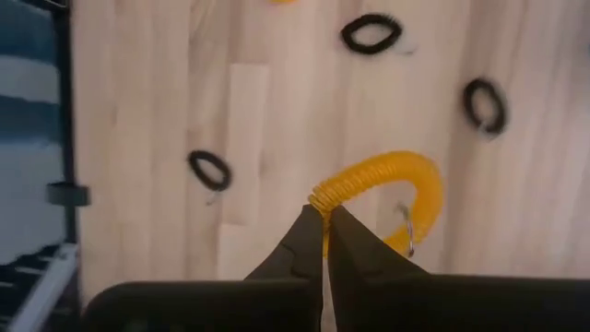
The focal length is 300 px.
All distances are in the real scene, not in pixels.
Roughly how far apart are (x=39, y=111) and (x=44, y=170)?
0.252ft

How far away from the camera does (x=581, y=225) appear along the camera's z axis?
1.035ft

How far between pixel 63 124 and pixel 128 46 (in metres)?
0.133

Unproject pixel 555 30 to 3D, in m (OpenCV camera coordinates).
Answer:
(0.260, -0.135, 0.292)

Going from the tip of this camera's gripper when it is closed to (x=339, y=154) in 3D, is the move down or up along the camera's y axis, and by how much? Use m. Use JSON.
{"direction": "up", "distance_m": 0.033}

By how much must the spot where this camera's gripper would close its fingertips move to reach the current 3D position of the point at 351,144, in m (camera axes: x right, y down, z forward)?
(0.056, -0.044, 0.224)

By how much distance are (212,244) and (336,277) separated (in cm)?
32.1

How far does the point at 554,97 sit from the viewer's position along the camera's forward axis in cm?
30.0

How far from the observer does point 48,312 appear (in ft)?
1.225

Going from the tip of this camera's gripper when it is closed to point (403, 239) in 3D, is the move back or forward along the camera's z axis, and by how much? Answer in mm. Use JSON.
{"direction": "forward", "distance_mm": 20}

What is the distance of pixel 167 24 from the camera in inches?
13.38

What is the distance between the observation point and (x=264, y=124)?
0.342 meters

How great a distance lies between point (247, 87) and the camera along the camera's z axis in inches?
13.32

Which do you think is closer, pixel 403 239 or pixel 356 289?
pixel 356 289

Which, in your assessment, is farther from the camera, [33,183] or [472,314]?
[33,183]

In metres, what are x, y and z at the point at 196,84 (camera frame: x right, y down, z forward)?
(-0.111, -0.097, 0.346)

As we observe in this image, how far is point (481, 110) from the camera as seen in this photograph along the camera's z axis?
310 millimetres

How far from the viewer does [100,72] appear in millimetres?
359

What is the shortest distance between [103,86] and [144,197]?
145mm

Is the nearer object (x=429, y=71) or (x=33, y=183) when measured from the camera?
(x=429, y=71)

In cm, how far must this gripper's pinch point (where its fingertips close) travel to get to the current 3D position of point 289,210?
24.7

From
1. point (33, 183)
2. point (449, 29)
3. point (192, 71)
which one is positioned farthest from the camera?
point (33, 183)

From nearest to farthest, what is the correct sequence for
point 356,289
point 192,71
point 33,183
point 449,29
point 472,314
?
point 472,314 → point 356,289 → point 449,29 → point 192,71 → point 33,183

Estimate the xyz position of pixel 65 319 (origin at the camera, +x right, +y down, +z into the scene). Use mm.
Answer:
(-309, 208, 404)

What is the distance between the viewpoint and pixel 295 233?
0.079 m

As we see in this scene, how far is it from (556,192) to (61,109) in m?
0.584

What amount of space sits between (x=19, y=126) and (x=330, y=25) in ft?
1.349
